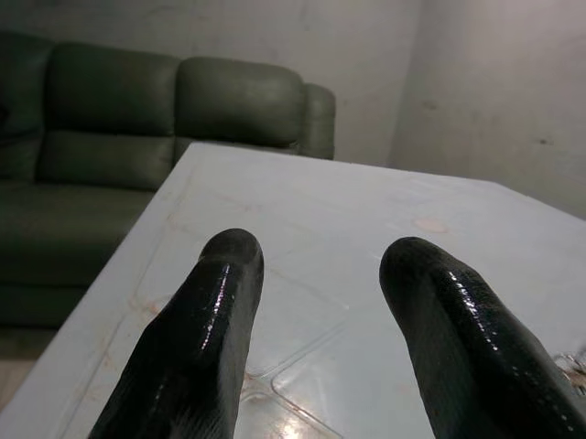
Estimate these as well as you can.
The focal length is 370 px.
Q: Tell me how far into the scene pixel (267, 407) sits, measured from the camera.
A: 217 millimeters
Q: How far does pixel (297, 386) lie from the point of view of this shot?
A: 235 millimeters
Q: What's the z-distance of pixel (303, 326) from the camera?
A: 291 millimeters
Q: What is the Euclidean distance between pixel (208, 214) and pixel (186, 184)?
A: 124 millimeters
